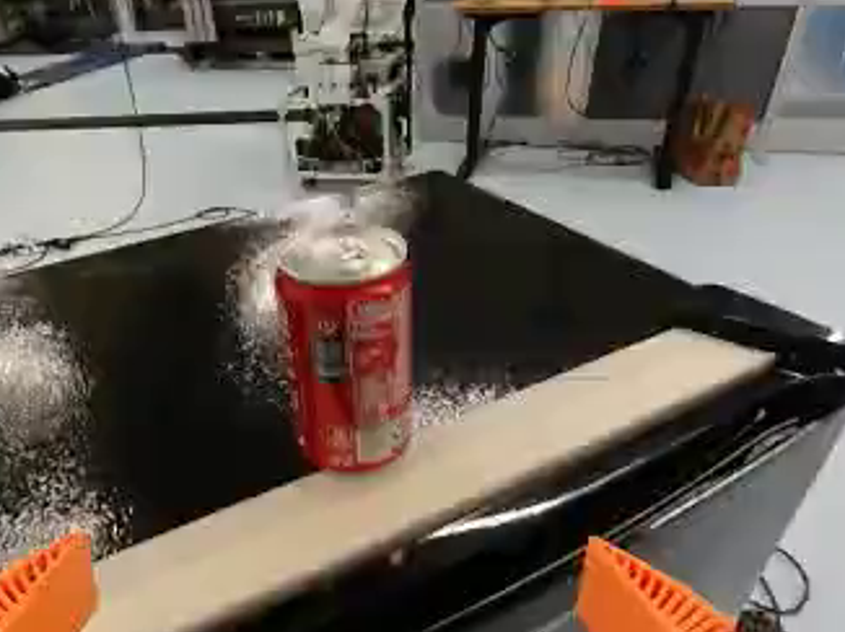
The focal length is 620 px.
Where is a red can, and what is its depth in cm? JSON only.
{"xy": [346, 278], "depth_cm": 23.6}
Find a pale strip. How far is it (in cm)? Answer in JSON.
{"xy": [252, 553], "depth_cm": 26.8}
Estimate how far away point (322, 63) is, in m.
2.73
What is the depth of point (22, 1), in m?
6.85
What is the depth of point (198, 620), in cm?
24.4
